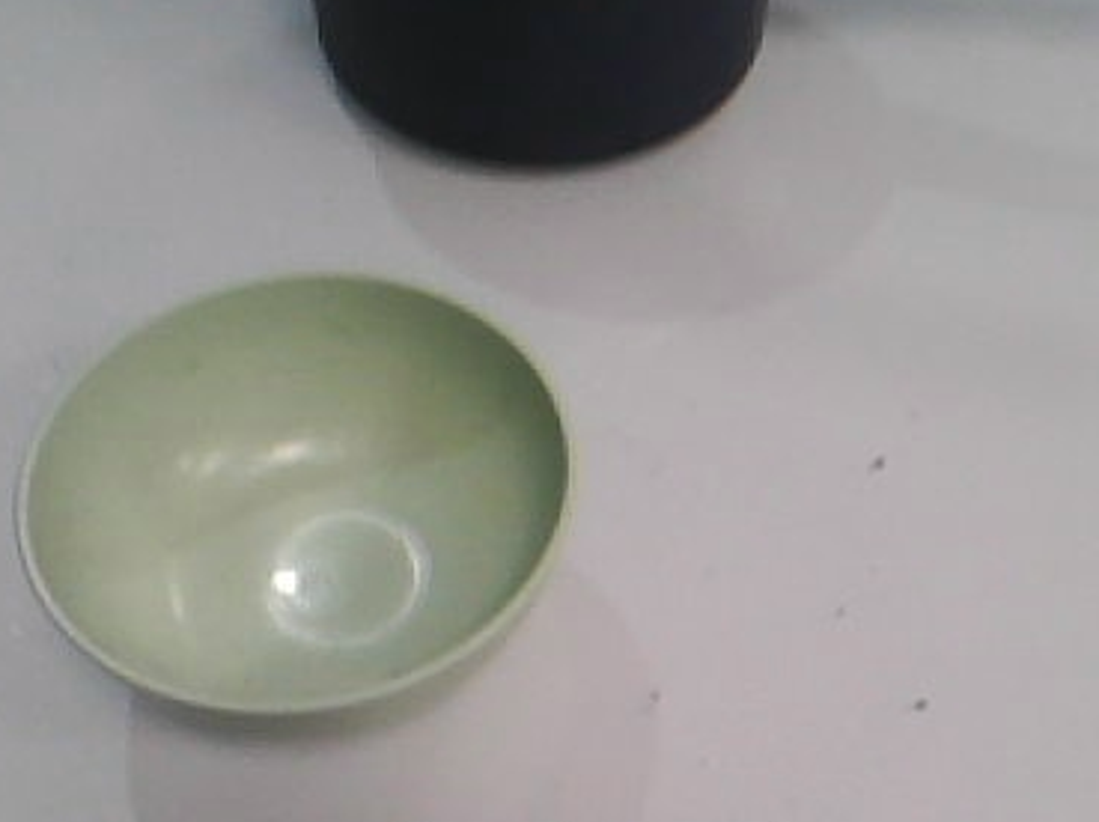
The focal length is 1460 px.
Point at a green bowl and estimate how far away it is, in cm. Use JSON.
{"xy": [290, 501], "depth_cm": 42.5}
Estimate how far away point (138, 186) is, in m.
0.490
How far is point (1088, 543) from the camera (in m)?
0.418
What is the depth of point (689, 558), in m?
0.414
